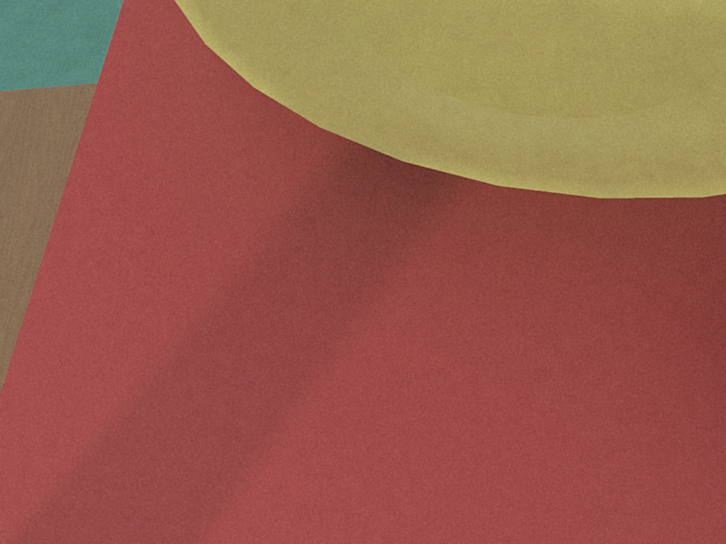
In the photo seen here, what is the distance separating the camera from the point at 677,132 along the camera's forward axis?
11.4cm

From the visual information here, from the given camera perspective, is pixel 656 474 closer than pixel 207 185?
Yes

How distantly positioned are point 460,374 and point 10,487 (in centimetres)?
6.4

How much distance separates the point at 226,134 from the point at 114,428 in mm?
58

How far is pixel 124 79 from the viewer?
0.138 metres

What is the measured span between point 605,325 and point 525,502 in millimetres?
31

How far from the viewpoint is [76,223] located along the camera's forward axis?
0.386 feet

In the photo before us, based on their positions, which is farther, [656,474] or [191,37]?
[191,37]

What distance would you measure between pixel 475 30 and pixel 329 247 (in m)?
0.058

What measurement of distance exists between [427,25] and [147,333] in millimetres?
83

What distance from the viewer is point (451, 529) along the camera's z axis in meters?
0.089

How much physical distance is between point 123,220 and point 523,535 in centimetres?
8.1

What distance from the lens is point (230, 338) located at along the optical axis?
105mm

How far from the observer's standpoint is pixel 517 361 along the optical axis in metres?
0.102

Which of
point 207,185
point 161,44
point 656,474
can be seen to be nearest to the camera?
point 656,474

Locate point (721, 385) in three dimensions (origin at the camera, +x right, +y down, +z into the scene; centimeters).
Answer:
(5.2, 1.6, 10.0)

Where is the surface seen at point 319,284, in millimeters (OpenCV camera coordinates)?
(-7, 2, 110)

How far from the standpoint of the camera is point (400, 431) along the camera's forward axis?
0.096 metres

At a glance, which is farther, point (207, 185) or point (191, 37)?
point (191, 37)

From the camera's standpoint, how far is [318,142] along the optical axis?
0.128 meters

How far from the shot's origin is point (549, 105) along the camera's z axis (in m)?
0.126

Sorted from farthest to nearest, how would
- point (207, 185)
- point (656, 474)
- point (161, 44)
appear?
point (161, 44) > point (207, 185) > point (656, 474)

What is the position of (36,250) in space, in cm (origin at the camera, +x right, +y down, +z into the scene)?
(-22.5, -1.5, 47.3)
